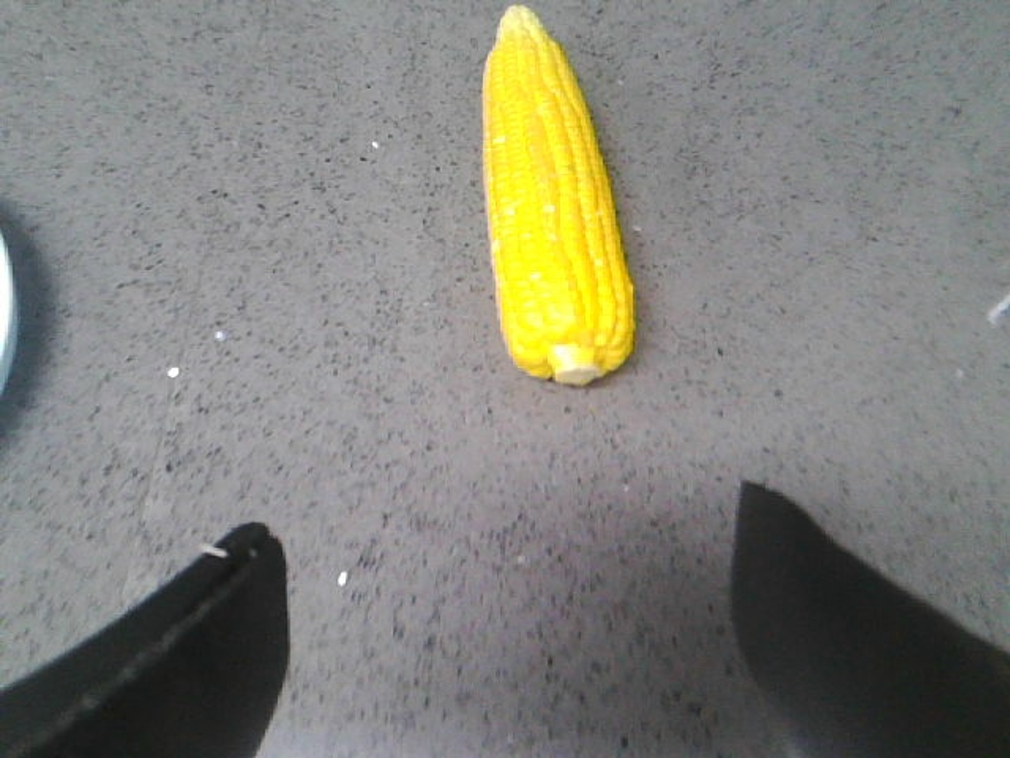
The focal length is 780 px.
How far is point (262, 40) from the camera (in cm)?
37.8
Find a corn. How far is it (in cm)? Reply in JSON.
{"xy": [562, 283], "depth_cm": 27.1}
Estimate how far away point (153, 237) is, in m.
0.331
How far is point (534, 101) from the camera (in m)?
0.310
